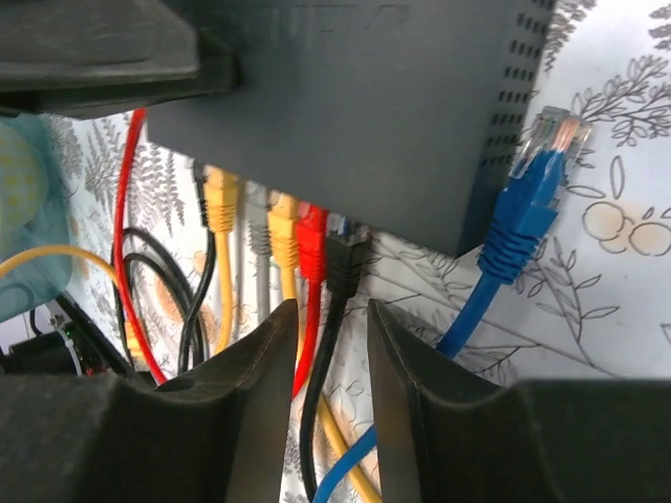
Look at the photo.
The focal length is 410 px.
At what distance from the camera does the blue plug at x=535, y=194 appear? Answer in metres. 0.097 metres.
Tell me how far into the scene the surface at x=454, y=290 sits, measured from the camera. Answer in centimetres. 13.2 centimetres.
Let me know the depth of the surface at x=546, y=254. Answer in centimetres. 11.1 centimetres.
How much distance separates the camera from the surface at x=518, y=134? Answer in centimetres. 10.3 centimetres.
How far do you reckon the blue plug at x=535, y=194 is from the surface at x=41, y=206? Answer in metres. 0.410 metres.
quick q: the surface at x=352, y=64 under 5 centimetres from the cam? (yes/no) No.
